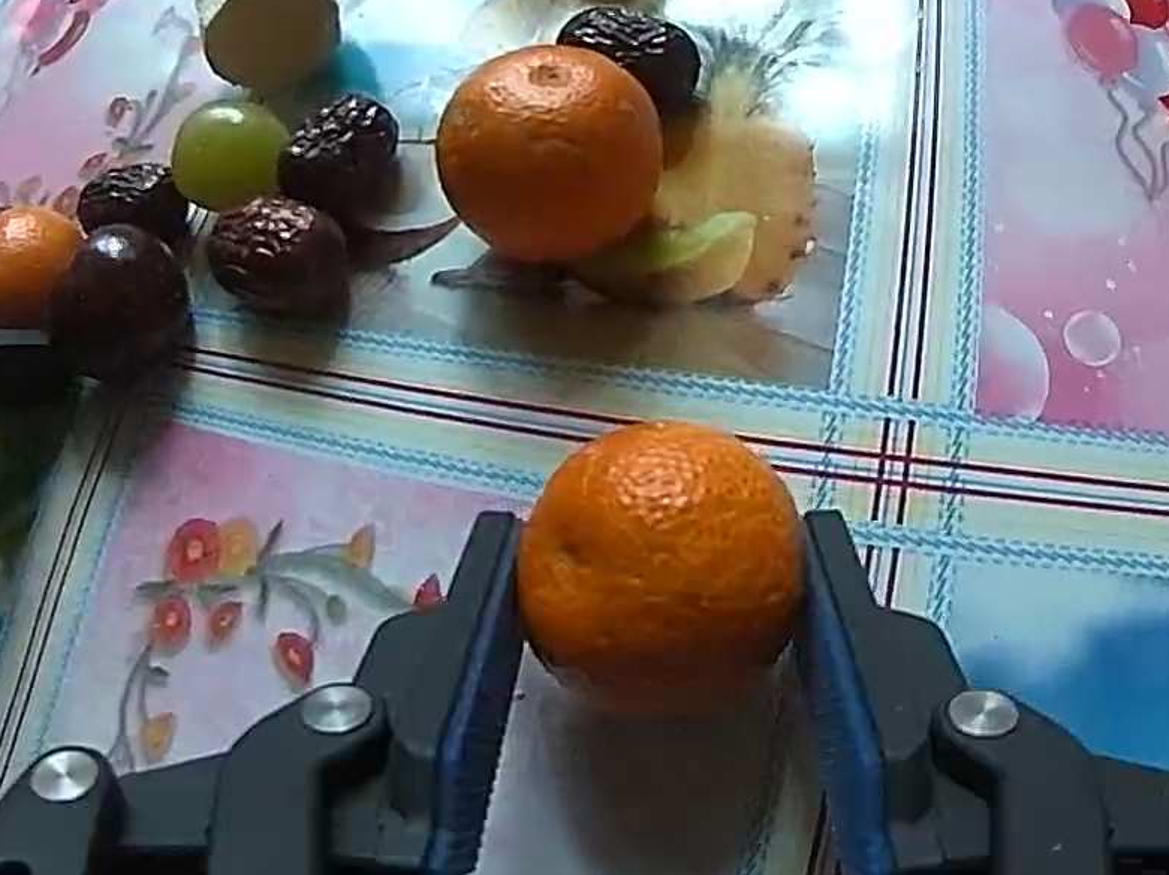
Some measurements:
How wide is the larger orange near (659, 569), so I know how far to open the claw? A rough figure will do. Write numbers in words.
thirty-two millimetres
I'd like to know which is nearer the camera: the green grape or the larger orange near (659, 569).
the larger orange
